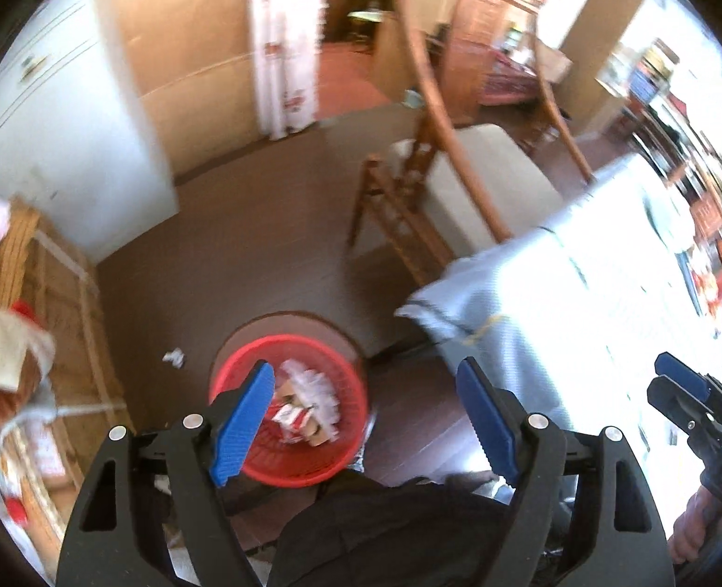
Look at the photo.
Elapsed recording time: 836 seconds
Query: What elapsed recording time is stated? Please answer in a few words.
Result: 836 seconds
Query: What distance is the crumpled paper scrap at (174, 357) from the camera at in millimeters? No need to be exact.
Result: 829 mm
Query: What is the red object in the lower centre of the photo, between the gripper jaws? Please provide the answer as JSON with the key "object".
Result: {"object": "waste basket"}
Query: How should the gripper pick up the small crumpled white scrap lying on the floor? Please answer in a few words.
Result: Pinch it gently from above.
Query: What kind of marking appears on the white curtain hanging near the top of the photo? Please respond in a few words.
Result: Red printed motifs.
